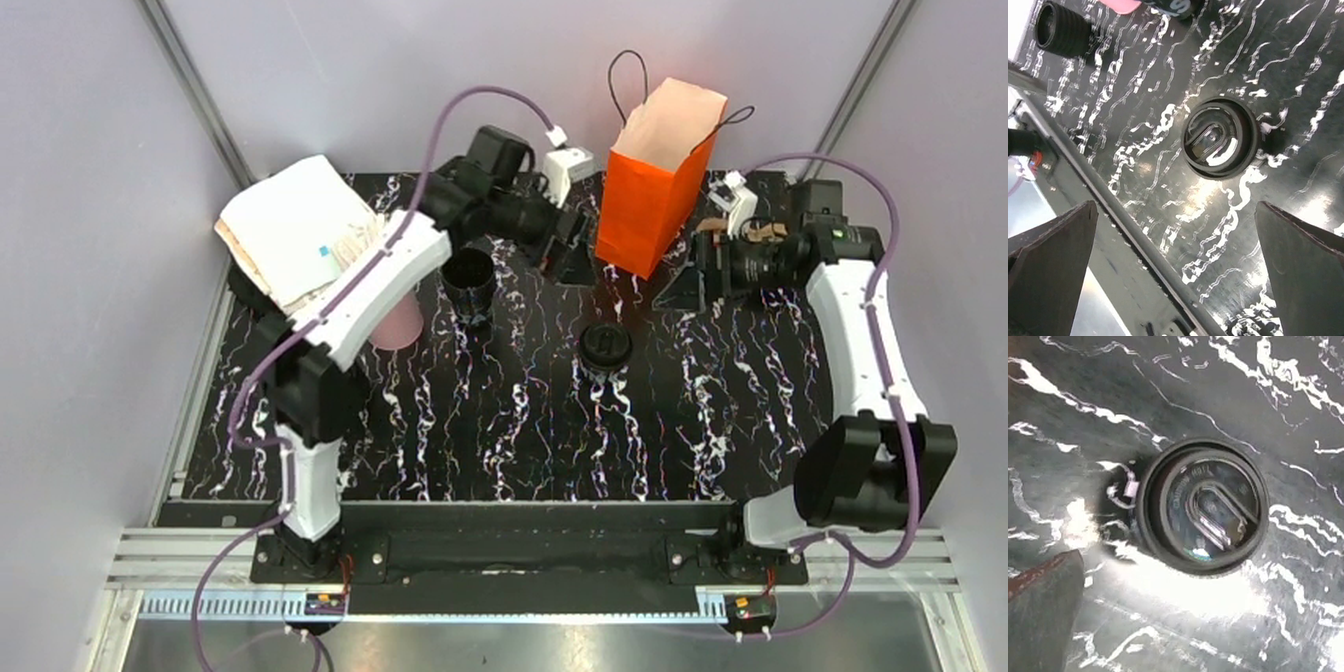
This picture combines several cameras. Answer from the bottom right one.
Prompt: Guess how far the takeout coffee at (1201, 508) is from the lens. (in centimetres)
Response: Roughly 28.9 centimetres from the viewpoint.

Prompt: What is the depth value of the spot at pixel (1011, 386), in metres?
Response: Estimated at 0.361 metres.

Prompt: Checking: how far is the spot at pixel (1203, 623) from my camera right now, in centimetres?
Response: Roughly 39.5 centimetres.

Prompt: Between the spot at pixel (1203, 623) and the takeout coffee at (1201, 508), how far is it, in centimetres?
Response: It comes to 14.4 centimetres.

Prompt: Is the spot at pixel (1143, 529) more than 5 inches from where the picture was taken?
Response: yes

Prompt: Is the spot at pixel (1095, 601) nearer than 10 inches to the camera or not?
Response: no

